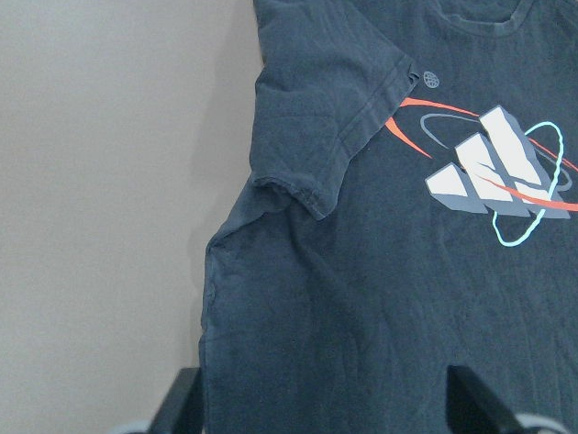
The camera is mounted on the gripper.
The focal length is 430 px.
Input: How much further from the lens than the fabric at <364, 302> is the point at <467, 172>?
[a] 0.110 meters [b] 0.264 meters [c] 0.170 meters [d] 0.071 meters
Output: [d]
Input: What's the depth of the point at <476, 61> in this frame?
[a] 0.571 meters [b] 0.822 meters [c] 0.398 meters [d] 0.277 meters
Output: [c]
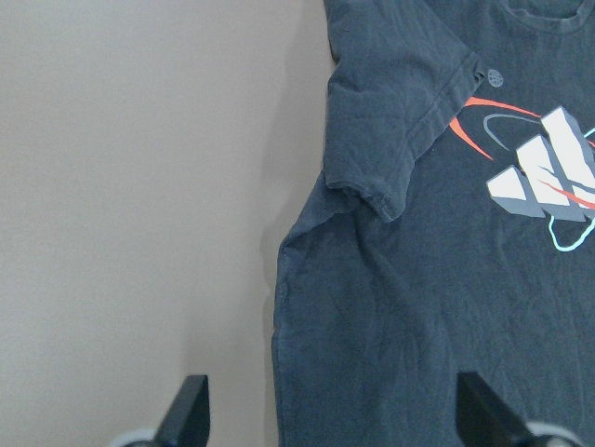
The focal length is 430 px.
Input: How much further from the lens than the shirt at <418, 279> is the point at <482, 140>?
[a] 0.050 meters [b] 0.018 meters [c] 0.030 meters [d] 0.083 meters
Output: [a]
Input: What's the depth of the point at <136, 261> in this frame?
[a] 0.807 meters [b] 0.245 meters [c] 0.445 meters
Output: [b]
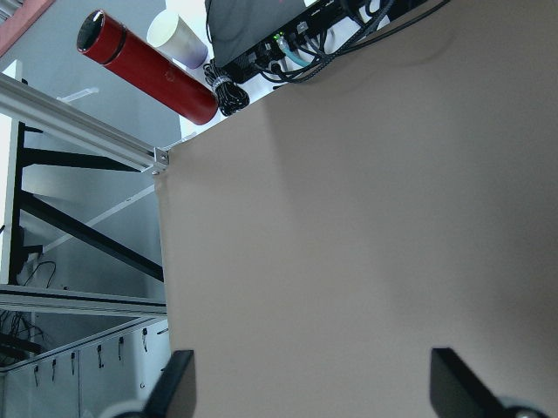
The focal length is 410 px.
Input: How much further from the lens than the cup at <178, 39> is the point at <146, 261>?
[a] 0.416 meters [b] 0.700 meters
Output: [b]
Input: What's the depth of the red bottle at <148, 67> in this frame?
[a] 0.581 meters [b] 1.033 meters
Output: [a]
